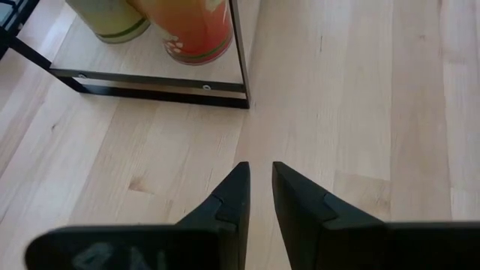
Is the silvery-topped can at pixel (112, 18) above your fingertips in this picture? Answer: yes
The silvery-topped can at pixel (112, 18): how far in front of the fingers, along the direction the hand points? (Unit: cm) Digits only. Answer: 14.1
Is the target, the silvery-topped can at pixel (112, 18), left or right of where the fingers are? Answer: left
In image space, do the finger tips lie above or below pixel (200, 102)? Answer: below
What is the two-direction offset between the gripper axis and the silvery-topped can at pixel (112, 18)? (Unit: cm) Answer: left 12.5, up 7.7
